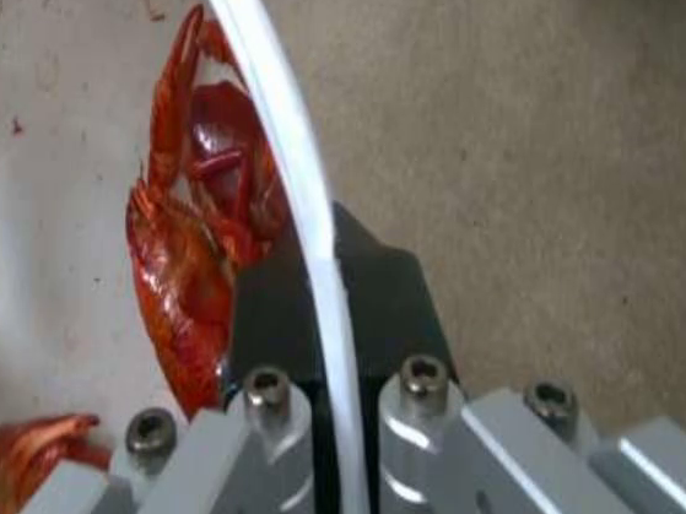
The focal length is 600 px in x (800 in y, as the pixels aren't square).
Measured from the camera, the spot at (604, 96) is 28 inches away.
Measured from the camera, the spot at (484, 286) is 30 inches away.
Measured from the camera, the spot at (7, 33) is 7 inches away.
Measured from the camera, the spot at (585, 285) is 28 inches away.
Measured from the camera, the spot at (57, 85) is 8 inches away.
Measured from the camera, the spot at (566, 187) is 28 inches away.
